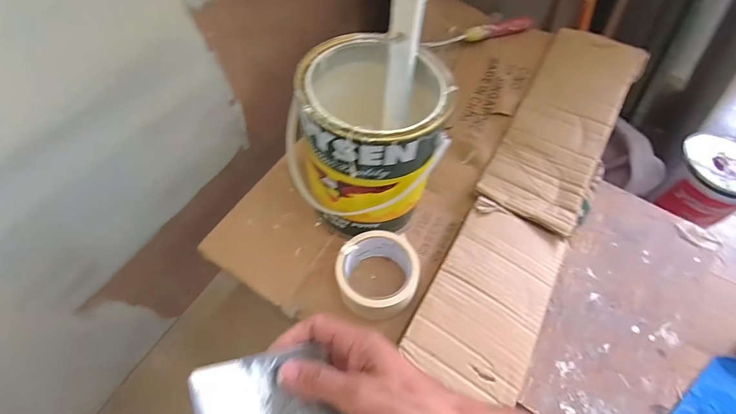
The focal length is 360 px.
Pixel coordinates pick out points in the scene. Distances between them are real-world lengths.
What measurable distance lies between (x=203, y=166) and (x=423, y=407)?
1.849 ft

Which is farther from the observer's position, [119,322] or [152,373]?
[152,373]

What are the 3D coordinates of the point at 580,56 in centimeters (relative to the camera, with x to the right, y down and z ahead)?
(34.8, -24.7, 59.5)

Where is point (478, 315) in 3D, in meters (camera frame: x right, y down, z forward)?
(0.127, 0.125, 0.417)

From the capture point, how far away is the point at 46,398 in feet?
2.095

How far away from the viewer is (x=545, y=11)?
0.771 m

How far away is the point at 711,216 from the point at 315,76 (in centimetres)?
84.1

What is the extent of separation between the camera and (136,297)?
0.668 metres

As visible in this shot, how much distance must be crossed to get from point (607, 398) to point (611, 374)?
0.121 feet

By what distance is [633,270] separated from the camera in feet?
2.025

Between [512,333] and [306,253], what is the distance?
273 mm

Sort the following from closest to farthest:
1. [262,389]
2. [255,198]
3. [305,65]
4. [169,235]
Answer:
[262,389] → [305,65] → [255,198] → [169,235]

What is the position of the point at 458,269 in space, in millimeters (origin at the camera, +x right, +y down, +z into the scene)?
(111, 77, 444)

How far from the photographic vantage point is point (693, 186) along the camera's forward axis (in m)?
0.745

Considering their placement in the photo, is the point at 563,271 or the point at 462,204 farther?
the point at 563,271

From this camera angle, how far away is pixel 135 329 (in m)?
0.704

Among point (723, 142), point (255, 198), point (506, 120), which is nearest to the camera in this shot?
point (255, 198)

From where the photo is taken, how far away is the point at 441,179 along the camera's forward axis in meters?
0.550

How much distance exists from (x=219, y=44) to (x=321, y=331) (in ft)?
1.708

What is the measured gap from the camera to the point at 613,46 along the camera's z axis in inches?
23.31

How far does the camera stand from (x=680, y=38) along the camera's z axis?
0.747 m

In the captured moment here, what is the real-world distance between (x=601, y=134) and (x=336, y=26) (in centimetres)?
55.4

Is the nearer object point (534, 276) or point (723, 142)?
point (534, 276)
